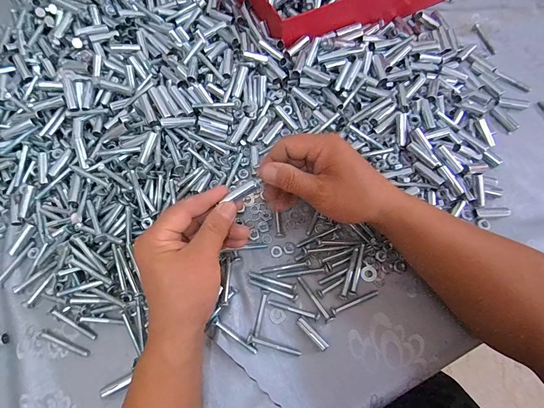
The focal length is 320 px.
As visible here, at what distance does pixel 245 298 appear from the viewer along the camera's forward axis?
13.64 inches

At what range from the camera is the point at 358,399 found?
313 mm

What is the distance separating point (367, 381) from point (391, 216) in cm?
16.8

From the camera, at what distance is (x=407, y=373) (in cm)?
32.1

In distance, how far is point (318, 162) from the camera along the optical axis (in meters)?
0.30

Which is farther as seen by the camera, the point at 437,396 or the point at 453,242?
the point at 437,396

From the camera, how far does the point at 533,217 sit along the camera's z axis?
375 mm

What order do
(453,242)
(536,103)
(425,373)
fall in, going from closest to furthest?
(453,242)
(425,373)
(536,103)

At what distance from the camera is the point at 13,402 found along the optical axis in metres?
0.31

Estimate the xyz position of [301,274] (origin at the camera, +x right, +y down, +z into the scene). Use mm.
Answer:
(32, 78, 351)

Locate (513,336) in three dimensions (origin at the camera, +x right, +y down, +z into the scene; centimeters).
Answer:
(22.1, 12.2, 29.2)

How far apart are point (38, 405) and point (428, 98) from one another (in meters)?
0.54

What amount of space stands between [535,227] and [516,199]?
0.122ft

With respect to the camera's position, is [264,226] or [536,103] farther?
[536,103]

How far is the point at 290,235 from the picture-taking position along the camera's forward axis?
1.215 ft

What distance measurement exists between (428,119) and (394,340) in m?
0.26

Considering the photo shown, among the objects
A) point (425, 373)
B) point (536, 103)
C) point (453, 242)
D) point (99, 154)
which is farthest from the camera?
point (536, 103)

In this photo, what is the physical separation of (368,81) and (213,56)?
207 mm

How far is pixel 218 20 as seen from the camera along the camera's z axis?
1.498 feet

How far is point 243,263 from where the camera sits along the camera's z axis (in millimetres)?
358

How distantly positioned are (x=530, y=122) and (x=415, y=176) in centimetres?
18.8

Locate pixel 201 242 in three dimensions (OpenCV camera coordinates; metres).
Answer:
(-0.060, 0.033, 0.270)

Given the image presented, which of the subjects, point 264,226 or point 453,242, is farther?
point 264,226
